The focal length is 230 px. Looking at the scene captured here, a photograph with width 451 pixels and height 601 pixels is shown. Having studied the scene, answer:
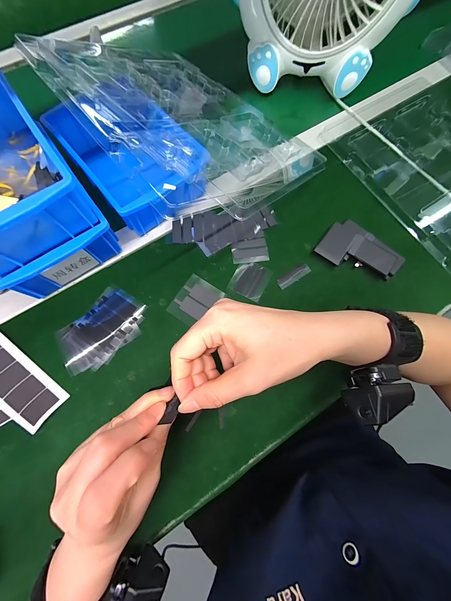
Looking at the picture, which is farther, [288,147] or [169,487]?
[288,147]

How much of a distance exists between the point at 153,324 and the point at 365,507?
271 millimetres

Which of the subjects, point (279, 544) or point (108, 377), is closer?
point (279, 544)

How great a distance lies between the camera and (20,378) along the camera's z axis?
0.884ft

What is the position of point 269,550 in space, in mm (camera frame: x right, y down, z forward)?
(36, 209, 196)

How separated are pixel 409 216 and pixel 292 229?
0.181 m

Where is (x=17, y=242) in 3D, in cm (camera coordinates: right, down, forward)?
(-20.0, -5.6, 22.6)

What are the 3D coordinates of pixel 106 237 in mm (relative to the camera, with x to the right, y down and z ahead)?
(-144, -76, 283)

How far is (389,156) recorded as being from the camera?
1.289 feet

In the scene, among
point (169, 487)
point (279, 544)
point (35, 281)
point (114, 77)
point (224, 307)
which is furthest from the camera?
point (114, 77)

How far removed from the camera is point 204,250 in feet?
1.072

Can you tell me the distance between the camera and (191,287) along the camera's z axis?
309 mm

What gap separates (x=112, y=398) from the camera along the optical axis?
27.1 cm

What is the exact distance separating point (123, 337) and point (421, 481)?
334 mm

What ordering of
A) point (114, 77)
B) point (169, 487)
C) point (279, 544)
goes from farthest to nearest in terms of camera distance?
point (114, 77)
point (169, 487)
point (279, 544)

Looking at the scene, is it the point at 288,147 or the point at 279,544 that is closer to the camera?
the point at 279,544

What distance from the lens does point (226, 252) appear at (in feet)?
1.070

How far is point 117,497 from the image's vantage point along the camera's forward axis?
0.397ft

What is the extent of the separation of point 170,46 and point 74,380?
0.574m

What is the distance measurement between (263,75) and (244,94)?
63 millimetres

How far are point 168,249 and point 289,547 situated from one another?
0.336 m

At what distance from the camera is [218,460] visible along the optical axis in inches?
10.01

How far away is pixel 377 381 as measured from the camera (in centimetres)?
20.3
